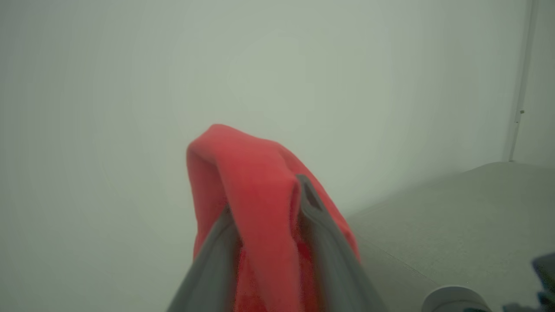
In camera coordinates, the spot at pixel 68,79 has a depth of sixteen inches.
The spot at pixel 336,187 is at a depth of thirty-one inches.
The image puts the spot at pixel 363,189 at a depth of thirty-three inches.
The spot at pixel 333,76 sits twenty-six inches from the camera.
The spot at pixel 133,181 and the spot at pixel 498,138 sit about sixty-eight inches from each other.
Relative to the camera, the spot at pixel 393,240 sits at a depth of twenty-one inches.
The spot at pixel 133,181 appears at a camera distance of twenty inches.
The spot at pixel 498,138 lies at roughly forty-five inches from the camera.
